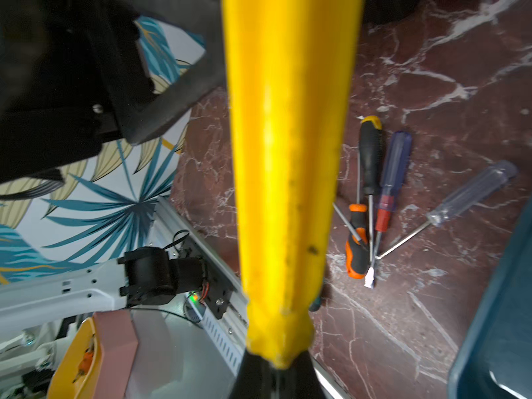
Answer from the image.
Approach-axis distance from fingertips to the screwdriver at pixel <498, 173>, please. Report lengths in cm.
Approx. 11.8 cm

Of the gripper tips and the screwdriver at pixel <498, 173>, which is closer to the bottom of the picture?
The gripper tips

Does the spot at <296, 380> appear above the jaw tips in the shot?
No

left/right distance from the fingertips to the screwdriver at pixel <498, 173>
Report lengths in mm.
185 mm to the right

